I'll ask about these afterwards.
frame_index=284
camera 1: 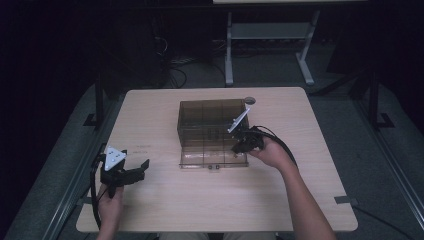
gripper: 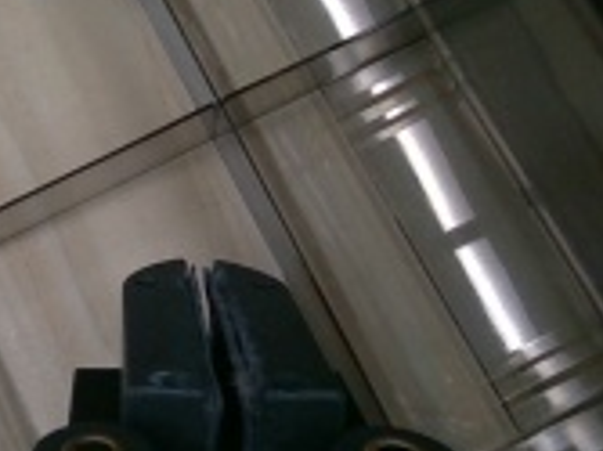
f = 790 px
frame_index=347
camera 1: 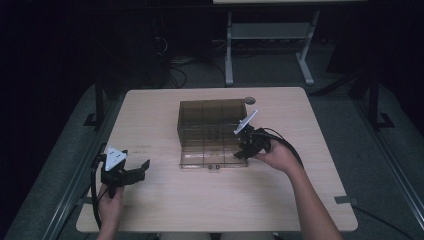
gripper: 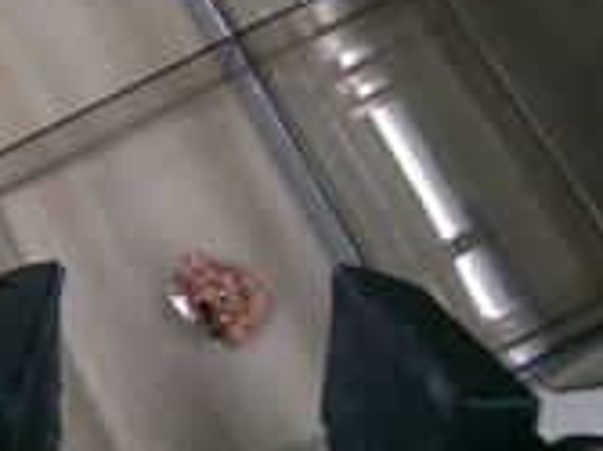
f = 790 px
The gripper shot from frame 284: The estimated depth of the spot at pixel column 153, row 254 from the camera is 14.4 centimeters.
